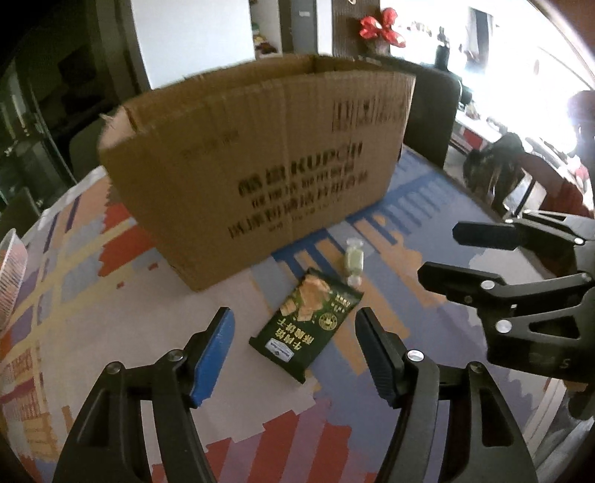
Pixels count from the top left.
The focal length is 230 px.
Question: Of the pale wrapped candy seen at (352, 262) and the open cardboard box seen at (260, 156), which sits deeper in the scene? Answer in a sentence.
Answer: The pale wrapped candy is the more distant one.

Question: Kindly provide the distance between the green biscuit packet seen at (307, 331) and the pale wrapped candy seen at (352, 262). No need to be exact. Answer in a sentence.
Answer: My estimate is 7 cm.

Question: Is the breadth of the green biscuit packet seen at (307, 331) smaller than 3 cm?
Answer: Nope

